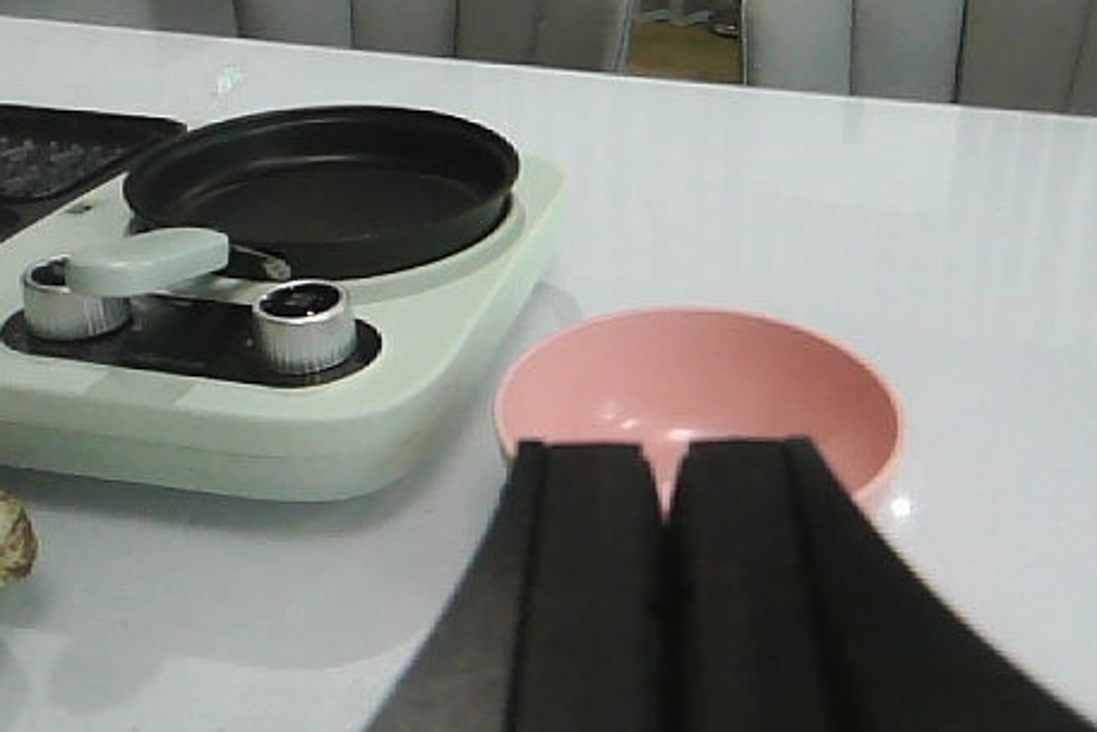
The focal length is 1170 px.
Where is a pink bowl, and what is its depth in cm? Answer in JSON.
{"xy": [663, 380], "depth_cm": 43.7}
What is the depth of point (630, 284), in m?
0.590
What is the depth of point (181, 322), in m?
0.416
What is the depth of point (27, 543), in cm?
35.0
